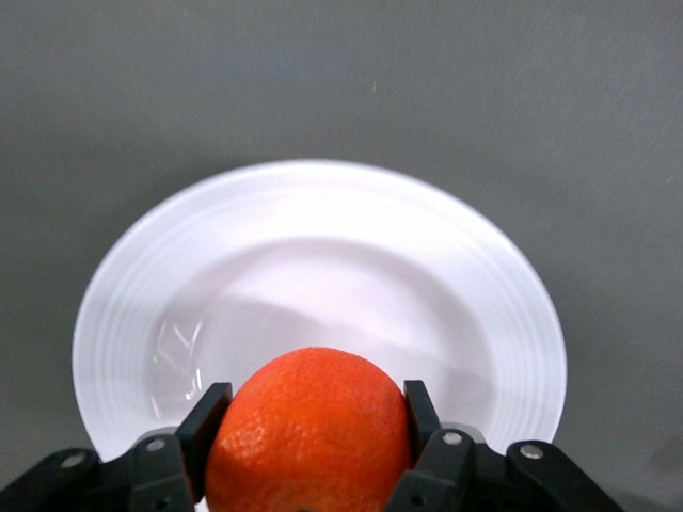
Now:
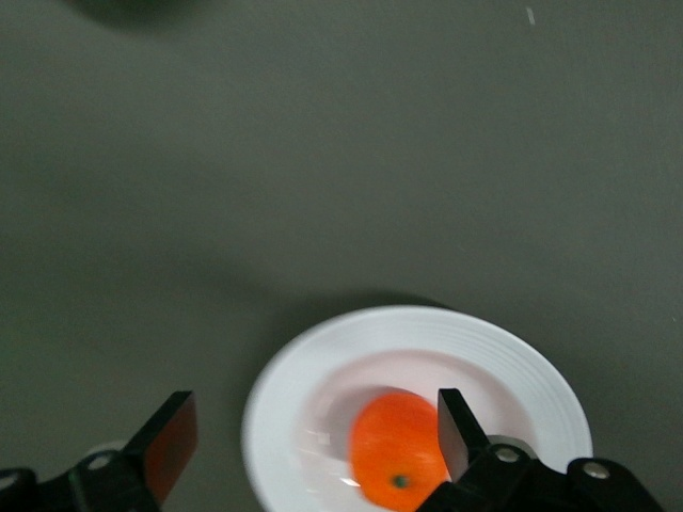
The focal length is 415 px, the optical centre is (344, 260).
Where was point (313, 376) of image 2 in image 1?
[163, 293]
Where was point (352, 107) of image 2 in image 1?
out of view
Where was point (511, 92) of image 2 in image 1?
out of view
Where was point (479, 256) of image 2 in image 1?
[397, 100]
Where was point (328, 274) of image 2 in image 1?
[179, 143]
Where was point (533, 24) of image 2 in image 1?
out of view
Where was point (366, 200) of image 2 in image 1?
[221, 15]
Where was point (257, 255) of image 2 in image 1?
[68, 119]
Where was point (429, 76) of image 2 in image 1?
out of view
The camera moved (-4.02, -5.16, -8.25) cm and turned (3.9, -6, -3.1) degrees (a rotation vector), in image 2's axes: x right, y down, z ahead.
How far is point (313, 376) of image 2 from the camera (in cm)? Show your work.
In image 1: (163, 293)
Lens distortion: small
Without the rotation = (163, 293) rotated by (-3.9, 6, 3.1) degrees = (209, 311)
Parallax in x = 209 - 313 = -104 px
Pixels from centre = 209 - 344 = -135 px
Depth = (focal length * move right - pixels from centre * move ahead) / parallax = (415 * (-4.02) - (-135) * (-8.25)) / (-104) = (-1668.3 - 1113.75) / (-104) = -2782.05 / (-104) = 26.8 cm
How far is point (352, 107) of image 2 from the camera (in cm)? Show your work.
In image 1: out of view, so can't triangulate
Depth by eye ≈ 24.5 cm
